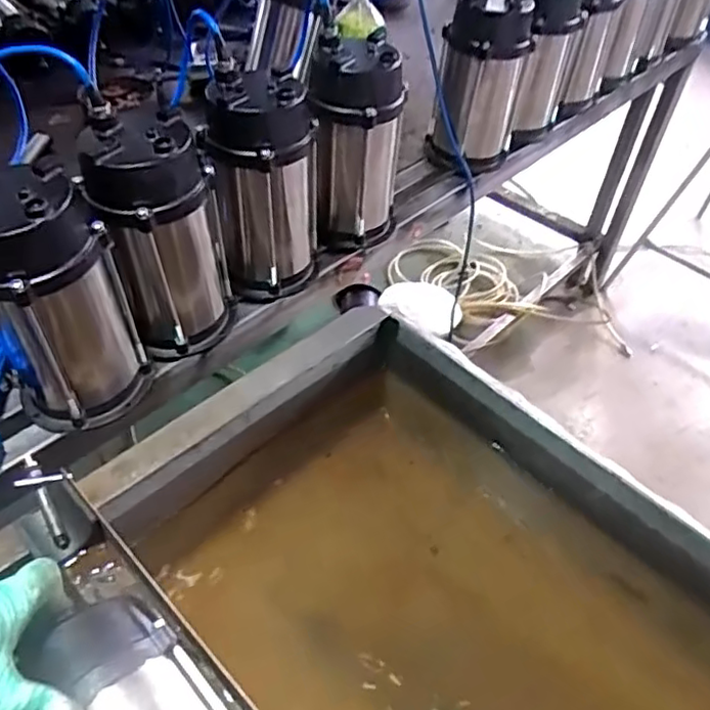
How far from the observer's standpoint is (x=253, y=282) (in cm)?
85.2

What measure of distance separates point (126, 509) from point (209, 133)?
41.6 centimetres

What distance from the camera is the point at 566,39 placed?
3.390 ft

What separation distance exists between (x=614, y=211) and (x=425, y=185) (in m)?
0.959

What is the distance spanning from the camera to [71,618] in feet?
1.496

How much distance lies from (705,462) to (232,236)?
52.51 inches

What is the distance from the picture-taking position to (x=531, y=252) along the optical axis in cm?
203.4

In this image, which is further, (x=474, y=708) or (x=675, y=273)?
(x=675, y=273)

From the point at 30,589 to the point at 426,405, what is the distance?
547 mm

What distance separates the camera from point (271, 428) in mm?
795

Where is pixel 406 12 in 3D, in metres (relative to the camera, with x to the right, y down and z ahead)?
(0.116, -0.768, 1.481)

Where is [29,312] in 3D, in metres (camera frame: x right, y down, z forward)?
(-0.285, -0.037, 0.577)

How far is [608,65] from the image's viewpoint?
1.210 meters

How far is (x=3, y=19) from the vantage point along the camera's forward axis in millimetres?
1206

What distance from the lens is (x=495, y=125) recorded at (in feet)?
3.387

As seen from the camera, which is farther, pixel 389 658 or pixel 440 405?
pixel 440 405

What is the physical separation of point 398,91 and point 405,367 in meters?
0.344

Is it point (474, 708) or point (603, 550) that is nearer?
point (474, 708)

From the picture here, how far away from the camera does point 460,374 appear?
80.9 centimetres

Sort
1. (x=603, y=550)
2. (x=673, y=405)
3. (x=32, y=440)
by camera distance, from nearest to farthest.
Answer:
(x=32, y=440), (x=603, y=550), (x=673, y=405)

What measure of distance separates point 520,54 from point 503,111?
83 millimetres

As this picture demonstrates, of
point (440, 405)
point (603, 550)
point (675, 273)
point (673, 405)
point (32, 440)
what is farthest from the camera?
point (675, 273)

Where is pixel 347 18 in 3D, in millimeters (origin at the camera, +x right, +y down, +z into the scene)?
(-12, -542, 1065)
